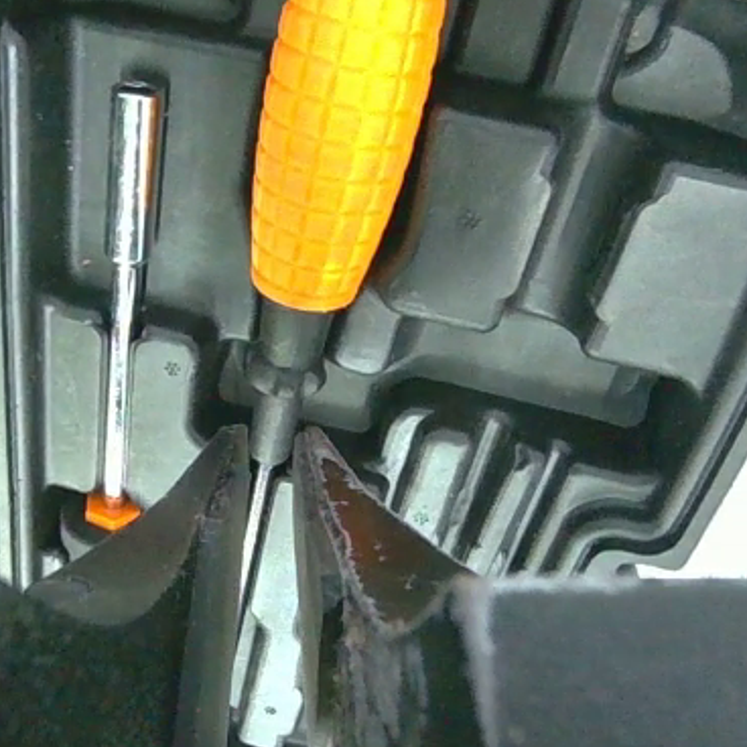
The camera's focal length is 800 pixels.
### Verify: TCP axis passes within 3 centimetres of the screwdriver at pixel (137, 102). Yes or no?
No.

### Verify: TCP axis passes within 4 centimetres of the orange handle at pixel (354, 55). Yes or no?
No.

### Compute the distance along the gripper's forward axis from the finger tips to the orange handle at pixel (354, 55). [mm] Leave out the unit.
33

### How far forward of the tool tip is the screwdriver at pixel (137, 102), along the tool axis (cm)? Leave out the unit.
4.4

